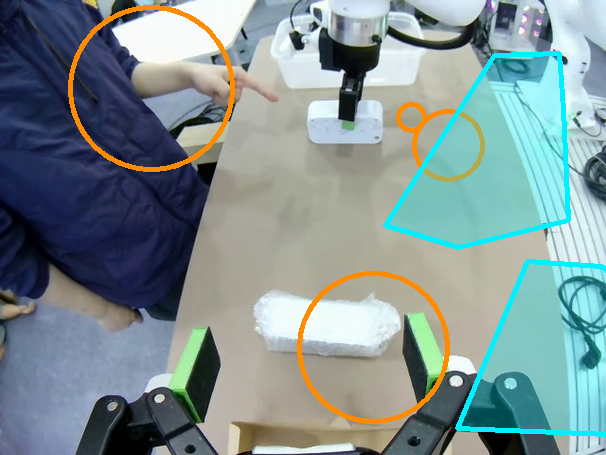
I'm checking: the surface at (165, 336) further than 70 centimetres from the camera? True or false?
true
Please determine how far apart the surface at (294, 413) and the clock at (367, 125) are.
47.7 centimetres
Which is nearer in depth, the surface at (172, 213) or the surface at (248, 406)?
the surface at (248, 406)
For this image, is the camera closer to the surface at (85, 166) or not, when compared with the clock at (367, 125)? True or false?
true
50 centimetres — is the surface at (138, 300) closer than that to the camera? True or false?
false
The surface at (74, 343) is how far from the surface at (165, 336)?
61.1 centimetres
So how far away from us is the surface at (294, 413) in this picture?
41.5 centimetres
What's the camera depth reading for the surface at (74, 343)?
152.3 centimetres
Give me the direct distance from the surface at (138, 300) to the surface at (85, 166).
31.1 centimetres
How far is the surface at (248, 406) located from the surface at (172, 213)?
40.1 centimetres
